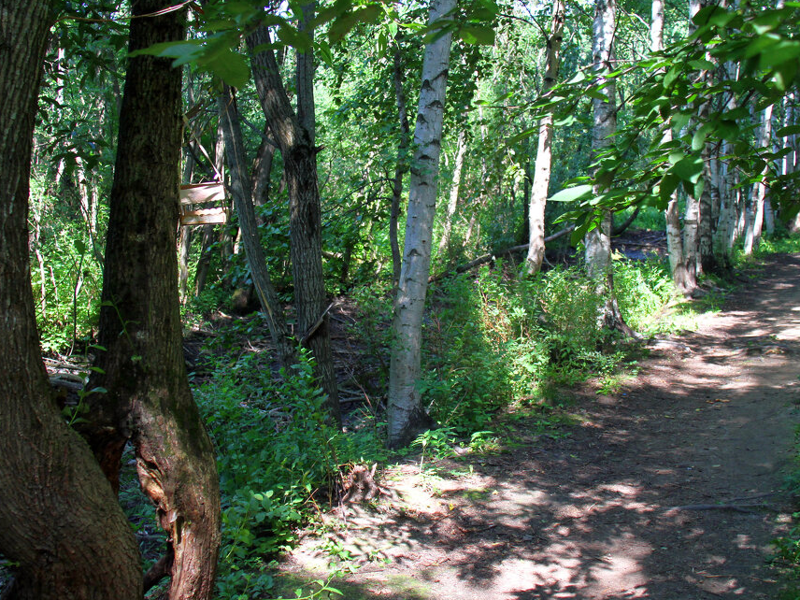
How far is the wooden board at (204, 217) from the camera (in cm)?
460.5
